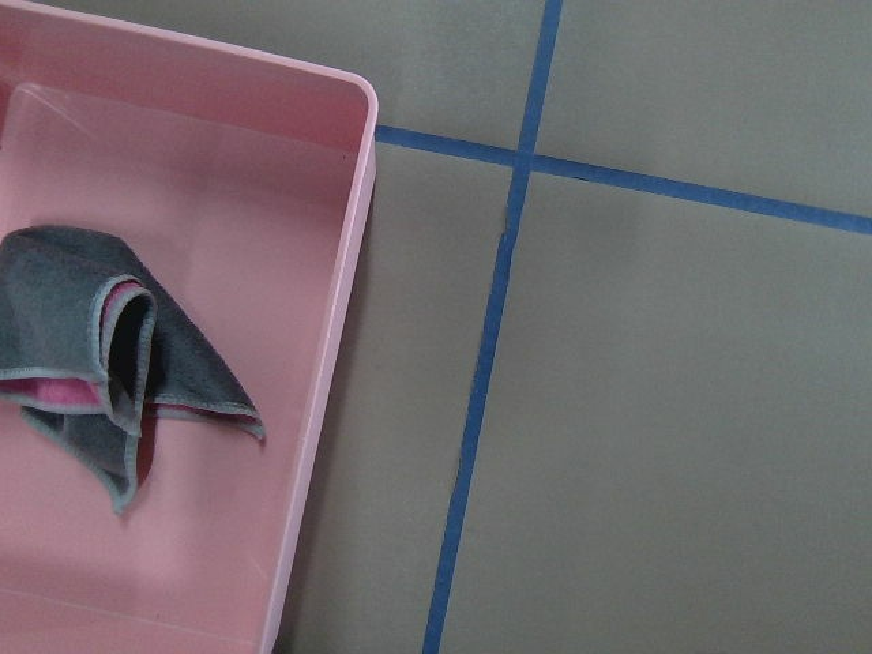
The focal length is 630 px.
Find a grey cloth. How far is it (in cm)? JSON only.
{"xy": [61, 293], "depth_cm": 31.1}
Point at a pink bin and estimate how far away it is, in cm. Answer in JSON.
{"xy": [357, 205], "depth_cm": 28.4}
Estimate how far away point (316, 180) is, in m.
0.38
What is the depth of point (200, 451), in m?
0.38
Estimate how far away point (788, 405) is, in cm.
38.7
